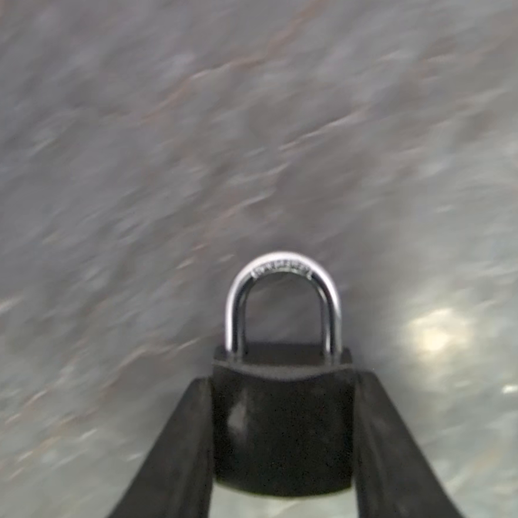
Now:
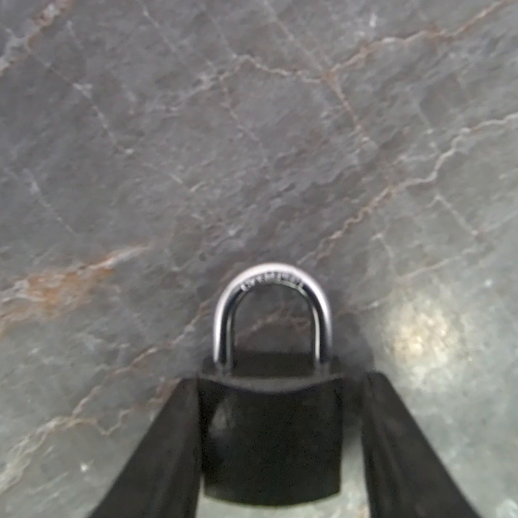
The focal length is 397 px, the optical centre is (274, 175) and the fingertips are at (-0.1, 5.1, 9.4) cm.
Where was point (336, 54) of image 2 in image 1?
[157, 94]
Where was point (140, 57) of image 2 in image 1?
out of view
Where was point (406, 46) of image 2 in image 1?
[220, 76]
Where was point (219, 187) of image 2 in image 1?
[72, 233]
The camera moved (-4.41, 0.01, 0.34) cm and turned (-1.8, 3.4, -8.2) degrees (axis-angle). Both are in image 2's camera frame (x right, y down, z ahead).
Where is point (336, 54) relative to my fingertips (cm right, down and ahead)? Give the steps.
Same point in image 1: (157, 94)
Lens distortion: small
With the camera's turn undone = (157, 94) rotated by (1.8, -3.4, 8.2) degrees = (144, 61)
Disparity in x = 144 − 336 = -192 px
Pixels from centre = 144 − 274 = -130 px
Depth = (focal length × move right − pixels from centre × move ahead) ÷ disparity = (397 × (-4.41) − (-130) × 0.34) ÷ (-192) = (-1750.77 − (-44.2)) ÷ (-192) = -1706.57 ÷ (-192) = 8.9 cm
Right of the camera ≈ 1.4 cm
Down from the camera ≈ -2.5 cm
Offset = (right, down, depth) − fingertips = (1.4, -2.5, 8.9) − (-0.1, 5.1, 9.4) = (1.5, -7.6, -0.5) cm
If I closed now, would that point be between the fingertips? no
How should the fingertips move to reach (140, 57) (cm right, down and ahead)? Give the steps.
Same point in image 1: out of view, so can't triangulate
Depth by eye ≈ 8.9 cm
Right of the camera = (x − centre x) × depth ÷ focal length = (140 − 274) × 8.9 ÷ 397 = -3.0 cm
Down from the camera = (y − centre y) × depth ÷ focal length = (57 − 175) × 8.9 ÷ 397 = -2.6 cm
Offset = (right, down, depth) − fingertips = (-3.0, -2.6, 8.9) − (-0.1, 5.1, 9.4) = (-2.9, -7.7, -0.5) cm
If I closed now, would that point be between the fingertips? no
